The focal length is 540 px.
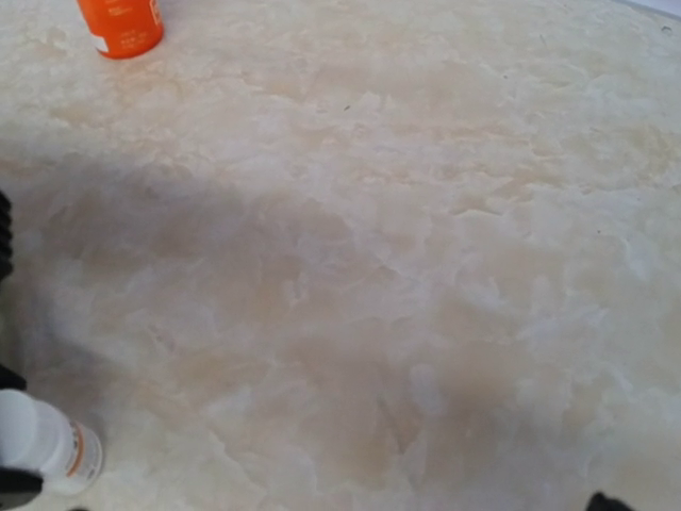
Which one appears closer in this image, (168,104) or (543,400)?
(543,400)

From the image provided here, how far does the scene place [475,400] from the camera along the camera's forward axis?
23.4 centimetres

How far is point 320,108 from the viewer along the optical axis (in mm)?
332

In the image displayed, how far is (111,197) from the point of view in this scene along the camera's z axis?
0.298 meters

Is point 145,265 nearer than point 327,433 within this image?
No

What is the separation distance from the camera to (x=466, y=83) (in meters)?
0.343

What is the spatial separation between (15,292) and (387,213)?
205 mm

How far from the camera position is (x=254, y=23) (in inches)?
15.02

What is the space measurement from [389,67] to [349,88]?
3.5cm

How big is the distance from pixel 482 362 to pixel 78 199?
239 millimetres

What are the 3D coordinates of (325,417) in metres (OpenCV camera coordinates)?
(-0.004, 0.071, 0.231)

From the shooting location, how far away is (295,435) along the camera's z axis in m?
0.227

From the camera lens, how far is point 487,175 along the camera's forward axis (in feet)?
0.991

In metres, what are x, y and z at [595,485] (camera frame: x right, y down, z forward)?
(0.113, 0.100, 0.211)

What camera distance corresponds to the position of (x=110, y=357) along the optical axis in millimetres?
247

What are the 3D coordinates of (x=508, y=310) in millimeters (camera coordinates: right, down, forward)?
(84, 27, 257)

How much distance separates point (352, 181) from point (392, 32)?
0.143 metres

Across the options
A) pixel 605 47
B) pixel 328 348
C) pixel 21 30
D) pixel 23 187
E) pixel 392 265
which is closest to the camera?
pixel 328 348

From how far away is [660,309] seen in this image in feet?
0.837

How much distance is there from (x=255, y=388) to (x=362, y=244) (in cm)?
9.1

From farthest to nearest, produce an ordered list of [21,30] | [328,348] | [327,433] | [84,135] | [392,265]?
[21,30], [84,135], [392,265], [328,348], [327,433]

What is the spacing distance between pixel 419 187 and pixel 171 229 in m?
0.137
